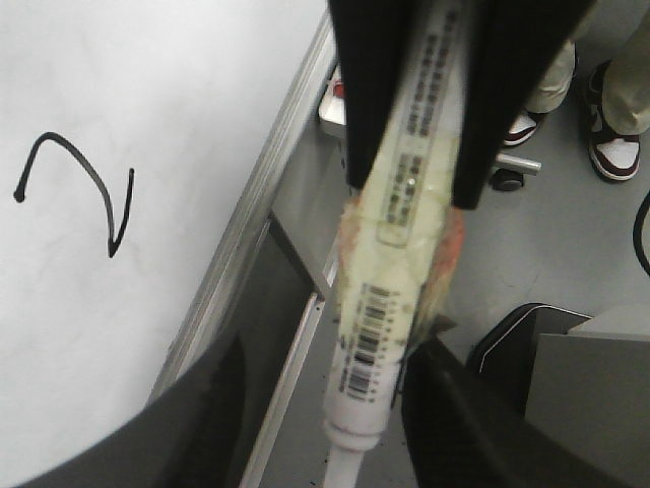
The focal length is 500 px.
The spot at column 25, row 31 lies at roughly 20.1 centimeters from the camera.
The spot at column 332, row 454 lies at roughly 10.2 centimeters from the camera.
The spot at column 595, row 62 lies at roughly 123.4 centimeters from the camera.
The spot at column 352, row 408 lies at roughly 9.8 centimeters from the camera.
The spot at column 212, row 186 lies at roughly 27.1 centimeters from the camera.
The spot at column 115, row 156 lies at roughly 23.2 centimeters from the camera.
